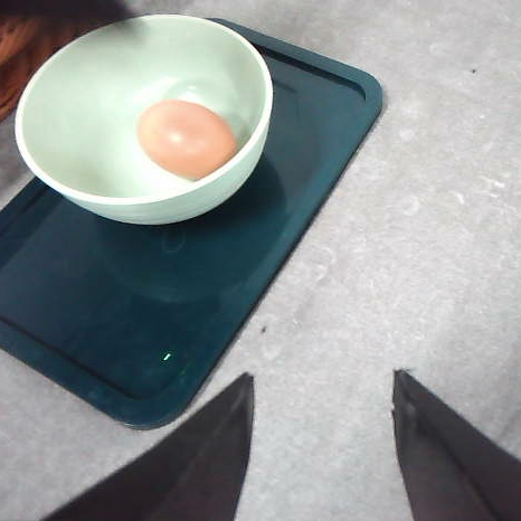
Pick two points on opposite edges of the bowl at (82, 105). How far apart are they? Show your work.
Real size ≈ 12.7 cm
Edges: (18, 107), (267, 128)
Apparent size = √((267 − 18)² + (128 − 107)²) = 250 px
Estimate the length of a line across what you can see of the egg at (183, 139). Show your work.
Real size ≈ 4.1 cm
Edges: (165, 169), (204, 108)
Apparent size = √((204 − 165)² + (169 − 108)²) = 72 px
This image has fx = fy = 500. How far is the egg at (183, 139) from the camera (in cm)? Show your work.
Distance from the camera = focal length × real size ÷ apparent size = 500 × 4.1 ÷ 72 = 28.5 cm
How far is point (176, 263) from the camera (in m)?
0.288
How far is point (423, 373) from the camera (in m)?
0.263
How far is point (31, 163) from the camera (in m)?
0.244
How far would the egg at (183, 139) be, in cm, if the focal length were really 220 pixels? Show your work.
Distance from the camera = focal length × real size ÷ apparent size = 220 × 4.1 ÷ 72 = 12.5 cm
